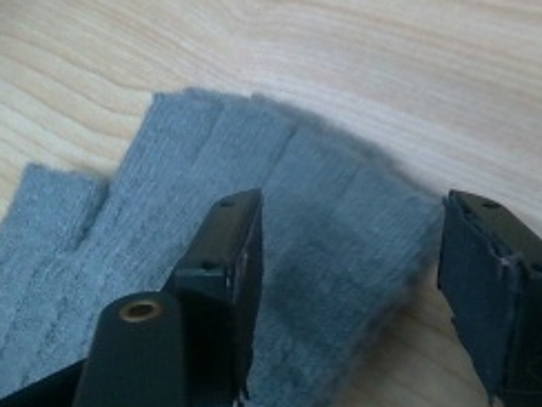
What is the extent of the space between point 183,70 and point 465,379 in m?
0.131

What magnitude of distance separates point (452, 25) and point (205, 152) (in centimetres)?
8.6

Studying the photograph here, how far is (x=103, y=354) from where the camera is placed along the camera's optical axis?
0.060 meters

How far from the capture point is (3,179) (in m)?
0.176

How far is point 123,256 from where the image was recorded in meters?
0.125

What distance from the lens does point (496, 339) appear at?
0.074 metres

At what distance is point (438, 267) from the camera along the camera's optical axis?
3.94 inches

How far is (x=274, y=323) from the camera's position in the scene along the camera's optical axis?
0.334 ft

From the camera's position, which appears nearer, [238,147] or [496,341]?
[496,341]

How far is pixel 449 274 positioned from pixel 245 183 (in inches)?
2.19

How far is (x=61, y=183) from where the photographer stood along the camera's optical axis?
0.144 m

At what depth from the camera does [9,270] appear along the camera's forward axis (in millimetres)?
139

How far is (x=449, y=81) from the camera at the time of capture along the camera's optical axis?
0.141m

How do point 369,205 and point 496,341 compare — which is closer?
point 496,341

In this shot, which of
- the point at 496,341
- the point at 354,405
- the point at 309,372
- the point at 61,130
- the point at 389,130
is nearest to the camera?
the point at 496,341

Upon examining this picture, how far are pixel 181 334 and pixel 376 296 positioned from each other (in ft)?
0.154

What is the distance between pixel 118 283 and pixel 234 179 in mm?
38

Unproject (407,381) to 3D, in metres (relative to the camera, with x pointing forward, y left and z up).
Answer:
(0.116, -0.034, -0.044)

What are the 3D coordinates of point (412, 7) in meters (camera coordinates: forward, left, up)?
(0.153, -0.046, 0.063)

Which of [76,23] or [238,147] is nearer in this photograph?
[238,147]

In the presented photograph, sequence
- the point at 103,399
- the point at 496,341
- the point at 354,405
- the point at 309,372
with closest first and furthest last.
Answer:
the point at 103,399, the point at 496,341, the point at 309,372, the point at 354,405

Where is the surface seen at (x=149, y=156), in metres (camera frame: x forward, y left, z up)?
(0.141, 0.034, 0.013)

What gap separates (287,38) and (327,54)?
16 mm
